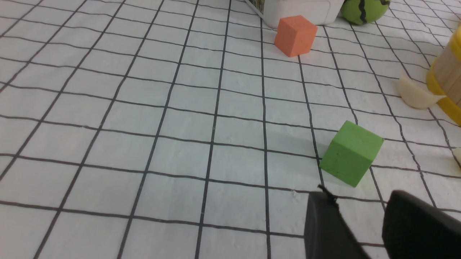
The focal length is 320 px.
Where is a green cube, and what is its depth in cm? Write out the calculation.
Location: (351, 153)
Edge pixels: (337, 177), (365, 129)
Apparent size = sqrt((365 - 337)**2 + (177 - 129)**2) = 56 px
Actual size ~ 4.9 cm
Distance = focal length * actual size / apparent size = 320 * 4.9 / 56 = 28.0 cm
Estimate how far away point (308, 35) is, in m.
0.421
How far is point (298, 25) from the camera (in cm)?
41.3
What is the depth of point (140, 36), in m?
0.418
